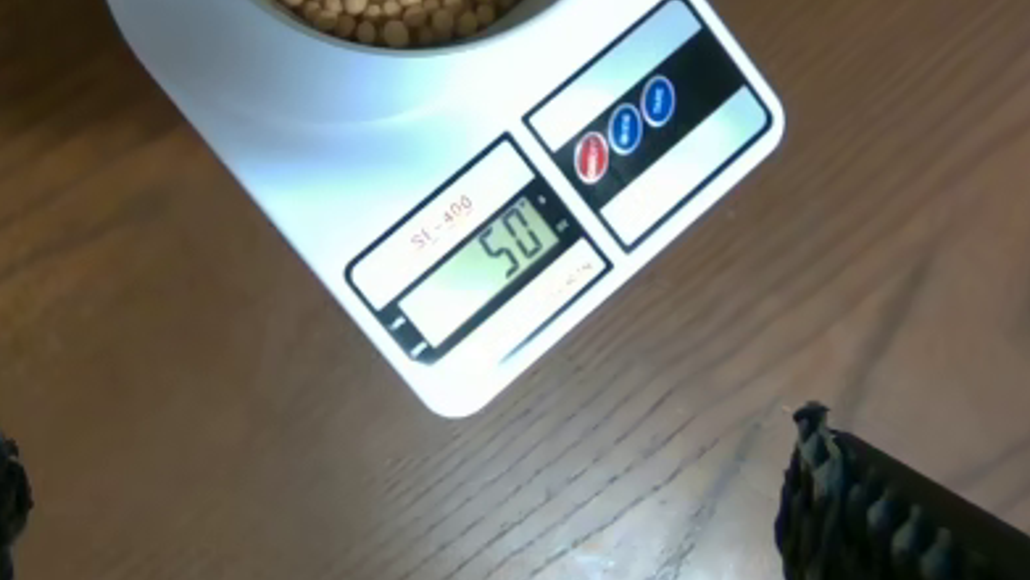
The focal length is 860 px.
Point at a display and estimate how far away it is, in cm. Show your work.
Pixel: (517, 238)
Opposite edges: (417, 326), (542, 217)
Size in pixels = sqrt((542 - 417)^2 + (326 - 217)^2) = 166 px
Actual size ≈ 5.1 cm
Depth = focal length * actual size / size in pixels = 860 * 5.1 / 166 = 26.4 cm
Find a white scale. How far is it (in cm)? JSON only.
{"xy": [475, 177], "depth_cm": 26.5}
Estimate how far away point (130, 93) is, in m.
0.280
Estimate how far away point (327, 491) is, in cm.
27.3
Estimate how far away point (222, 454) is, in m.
0.271
